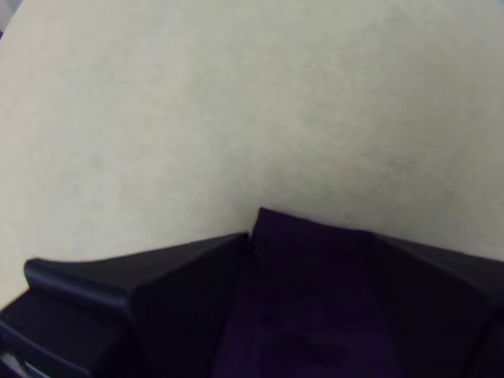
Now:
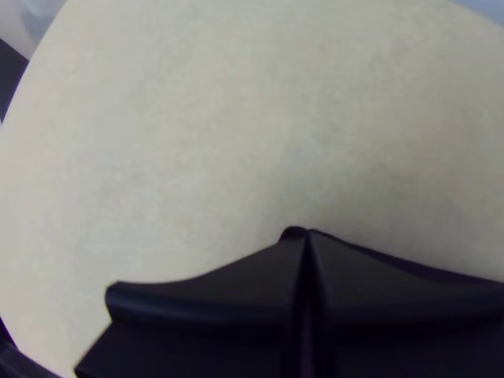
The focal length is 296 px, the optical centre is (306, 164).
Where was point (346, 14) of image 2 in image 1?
out of view
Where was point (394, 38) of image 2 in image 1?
[391, 7]
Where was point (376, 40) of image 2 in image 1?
[370, 9]
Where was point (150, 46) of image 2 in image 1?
[119, 15]
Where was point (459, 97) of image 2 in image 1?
[463, 75]
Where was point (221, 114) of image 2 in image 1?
[190, 87]
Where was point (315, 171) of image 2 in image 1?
[296, 154]
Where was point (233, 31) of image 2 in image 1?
out of view
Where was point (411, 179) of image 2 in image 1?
[408, 165]
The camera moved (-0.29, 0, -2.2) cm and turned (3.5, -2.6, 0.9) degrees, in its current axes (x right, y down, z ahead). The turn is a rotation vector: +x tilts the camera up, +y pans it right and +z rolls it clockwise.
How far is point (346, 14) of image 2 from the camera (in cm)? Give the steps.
Same point in image 1: out of view, so can't triangulate
Depth ≈ 17.2 cm
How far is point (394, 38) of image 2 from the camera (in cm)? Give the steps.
Same point in image 1: (391, 7)
Lens distortion: too large to triangulate
Depth ≈ 16.9 cm
